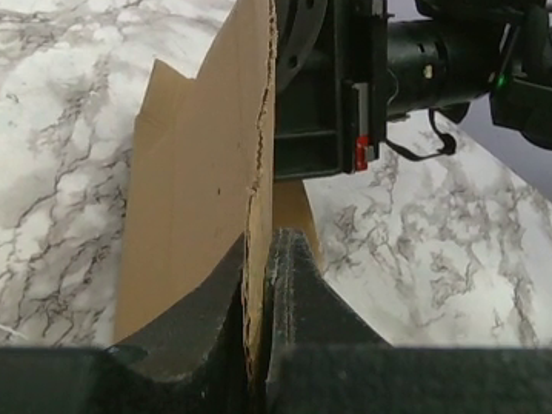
1. Estimate depth: the point at (379, 97).
(A) 4.2 in
(B) 12.5 in
(C) 7.2 in
(B)
2. hey which is further back, the point at (474, 223) or the point at (48, 316)
(A) the point at (48, 316)
(B) the point at (474, 223)
(B)
3. Farther one, the point at (549, 342) or the point at (280, 22)?
(A) the point at (280, 22)
(B) the point at (549, 342)
(B)
4. Is the point at (102, 148) more remote from the camera than the point at (283, 80)?
(A) No
(B) Yes
(B)
5. need distance the point at (549, 342) to the point at (474, 223)
(A) 2.3 in
(B) 24.0 in
(C) 11.0 in
(D) 5.0 in
(D)
6. Next, the distance between the point at (283, 80) and the point at (379, 97).
(A) 4.4 in
(B) 2.0 in
(C) 9.6 in
(B)
